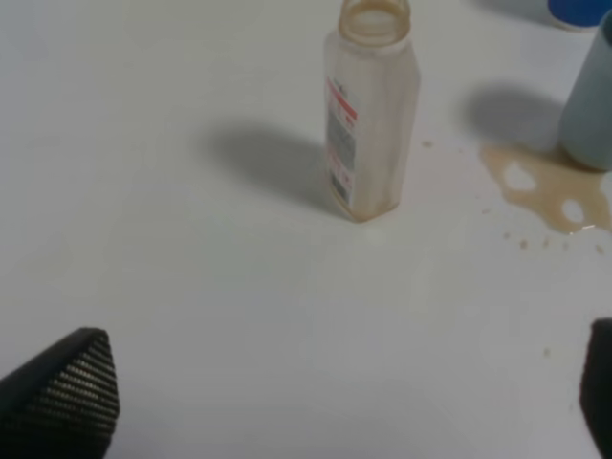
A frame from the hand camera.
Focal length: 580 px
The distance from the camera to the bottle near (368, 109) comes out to 31 centimeters.
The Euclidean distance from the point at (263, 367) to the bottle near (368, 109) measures 15 centimeters.
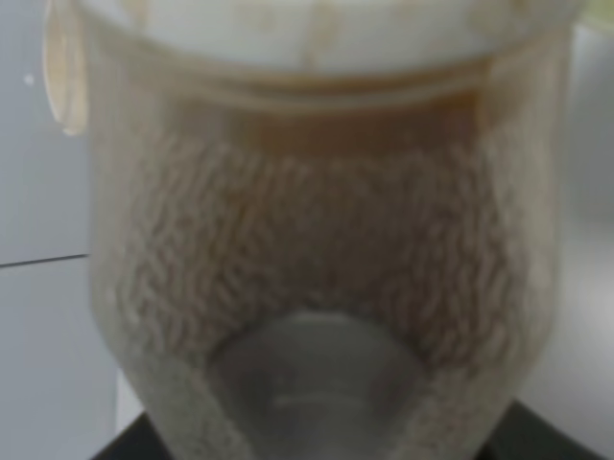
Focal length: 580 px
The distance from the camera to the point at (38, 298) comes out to 50 centimeters.
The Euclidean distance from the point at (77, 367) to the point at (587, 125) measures 53 centimeters.
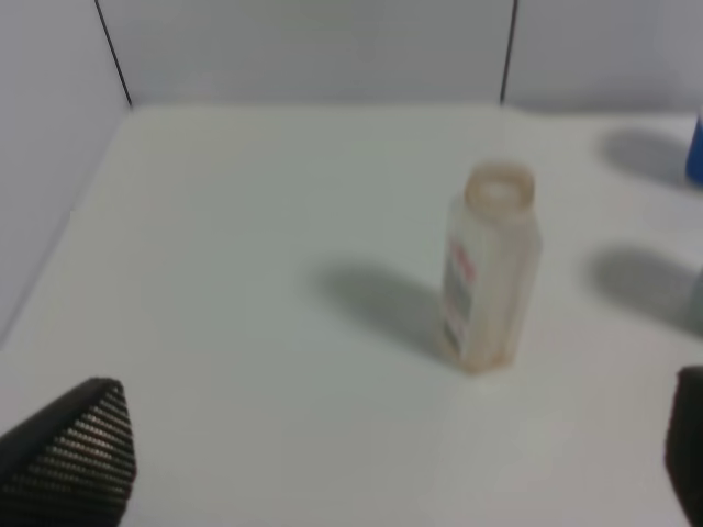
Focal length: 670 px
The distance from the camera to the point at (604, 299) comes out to 48 centimeters.
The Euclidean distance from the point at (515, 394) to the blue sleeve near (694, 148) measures 31 centimeters.
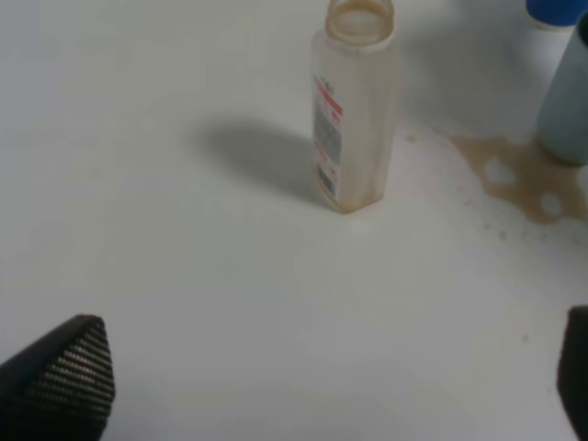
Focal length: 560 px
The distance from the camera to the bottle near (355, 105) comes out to 31 centimeters.
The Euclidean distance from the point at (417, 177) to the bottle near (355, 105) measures 12 centimeters.
